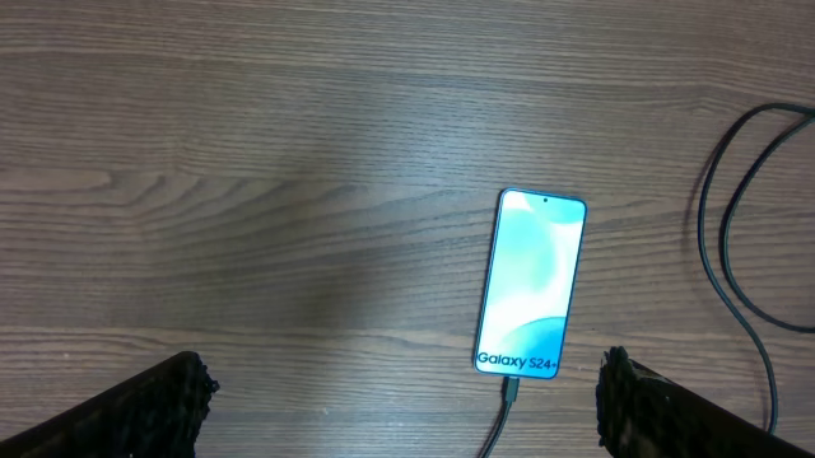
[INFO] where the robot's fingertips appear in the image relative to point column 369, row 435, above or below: above
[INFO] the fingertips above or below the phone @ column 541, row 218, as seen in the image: below
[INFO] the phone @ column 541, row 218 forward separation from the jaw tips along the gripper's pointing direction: 24.2 centimetres
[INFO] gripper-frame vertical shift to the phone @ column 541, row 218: 7.0 centimetres down
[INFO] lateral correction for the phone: 11.0 centimetres right
